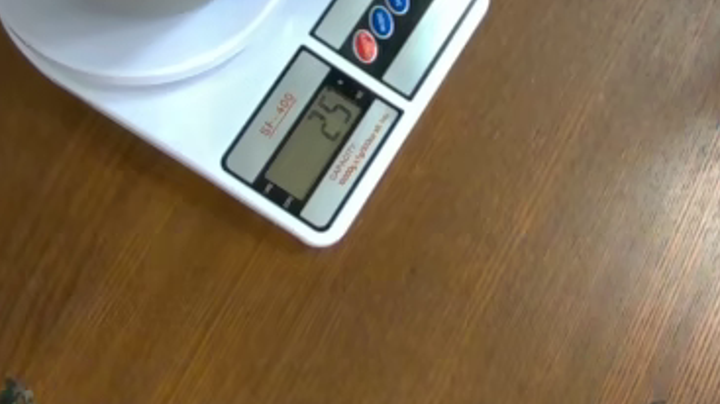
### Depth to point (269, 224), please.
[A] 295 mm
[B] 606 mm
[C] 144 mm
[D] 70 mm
[A]

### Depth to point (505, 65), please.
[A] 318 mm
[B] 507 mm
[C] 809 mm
[A]

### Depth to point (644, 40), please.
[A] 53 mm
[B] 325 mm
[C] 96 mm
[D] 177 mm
[B]

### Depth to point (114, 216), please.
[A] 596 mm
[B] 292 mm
[B]

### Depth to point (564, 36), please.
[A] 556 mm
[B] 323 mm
[B]

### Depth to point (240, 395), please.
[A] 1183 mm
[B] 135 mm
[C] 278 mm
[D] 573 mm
[C]

